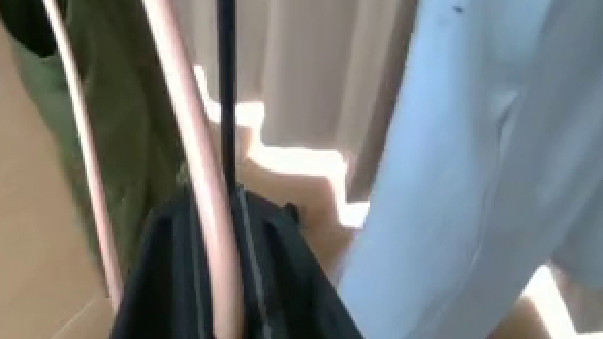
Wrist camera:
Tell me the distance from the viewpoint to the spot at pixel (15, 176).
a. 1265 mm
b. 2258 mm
a.
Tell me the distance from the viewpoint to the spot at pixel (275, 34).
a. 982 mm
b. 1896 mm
a.
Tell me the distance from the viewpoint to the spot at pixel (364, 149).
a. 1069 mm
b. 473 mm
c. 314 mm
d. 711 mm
a.
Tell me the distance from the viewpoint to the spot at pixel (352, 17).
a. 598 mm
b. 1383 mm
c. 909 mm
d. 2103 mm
c.
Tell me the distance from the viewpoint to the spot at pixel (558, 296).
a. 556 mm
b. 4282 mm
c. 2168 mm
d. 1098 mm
d.
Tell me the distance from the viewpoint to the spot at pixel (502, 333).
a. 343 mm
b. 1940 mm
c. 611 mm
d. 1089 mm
d.
